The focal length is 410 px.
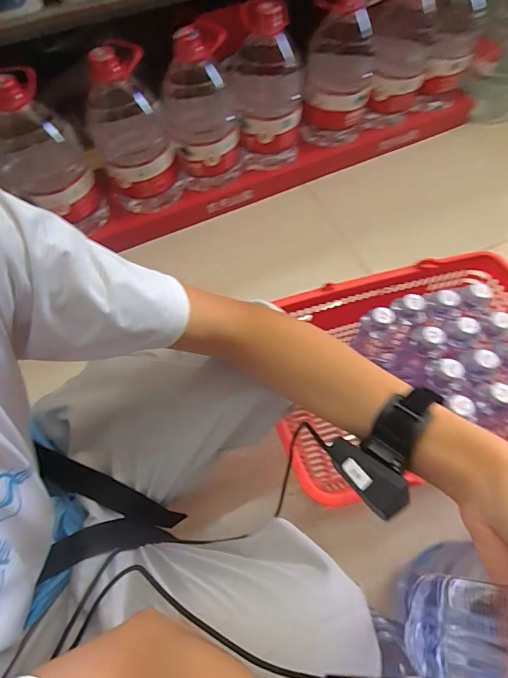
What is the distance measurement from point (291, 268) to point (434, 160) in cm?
52.0

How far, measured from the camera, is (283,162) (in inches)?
41.56

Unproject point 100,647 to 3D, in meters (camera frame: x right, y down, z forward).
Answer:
(-0.121, 0.244, 0.324)

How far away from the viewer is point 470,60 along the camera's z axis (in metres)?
1.087

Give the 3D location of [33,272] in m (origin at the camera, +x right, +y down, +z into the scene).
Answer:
(-0.146, -0.044, 0.270)

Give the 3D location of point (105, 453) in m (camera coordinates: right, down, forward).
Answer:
(-0.178, 0.138, 0.493)

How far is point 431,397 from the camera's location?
32.3 cm

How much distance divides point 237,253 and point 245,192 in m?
0.151

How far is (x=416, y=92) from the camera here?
3.498 feet

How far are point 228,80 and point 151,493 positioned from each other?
0.821 m

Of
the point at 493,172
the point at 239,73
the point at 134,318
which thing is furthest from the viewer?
the point at 493,172

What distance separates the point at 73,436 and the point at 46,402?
59 millimetres

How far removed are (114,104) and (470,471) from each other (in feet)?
2.856

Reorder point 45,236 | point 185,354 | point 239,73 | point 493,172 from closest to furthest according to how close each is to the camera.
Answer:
point 45,236 → point 185,354 → point 239,73 → point 493,172

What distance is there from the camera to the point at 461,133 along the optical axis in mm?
1188

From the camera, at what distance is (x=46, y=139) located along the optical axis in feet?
2.601

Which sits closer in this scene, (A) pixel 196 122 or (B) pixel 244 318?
(B) pixel 244 318

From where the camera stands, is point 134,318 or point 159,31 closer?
point 134,318

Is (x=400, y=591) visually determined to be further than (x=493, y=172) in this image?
No

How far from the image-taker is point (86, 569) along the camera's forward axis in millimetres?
459

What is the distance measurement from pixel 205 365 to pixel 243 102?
69.1 cm

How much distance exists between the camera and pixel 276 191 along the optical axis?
3.602 ft

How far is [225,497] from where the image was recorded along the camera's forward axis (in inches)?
30.00
